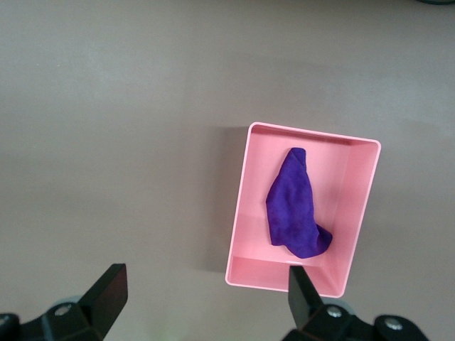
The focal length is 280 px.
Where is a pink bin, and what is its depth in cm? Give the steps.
Location: (342, 161)
Opposite edges: (237, 202), (361, 221)
Apparent size = √((361 - 237)² + (221 - 202)²) = 125 px
Physical size ≈ 25.2 cm
Depth = focal length × physical size / apparent size = 280 × 25.2 / 125 = 56.4 cm
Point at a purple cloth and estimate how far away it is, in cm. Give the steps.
Location: (294, 229)
Opposite edges: (280, 169), (307, 257)
Apparent size = √((307 - 280)² + (257 - 169)²) = 92 px
Physical size ≈ 20.4 cm
Depth = focal length × physical size / apparent size = 280 × 20.4 / 92 = 62.1 cm
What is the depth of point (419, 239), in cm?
63.3
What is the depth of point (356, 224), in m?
0.53
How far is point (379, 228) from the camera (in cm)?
62.8
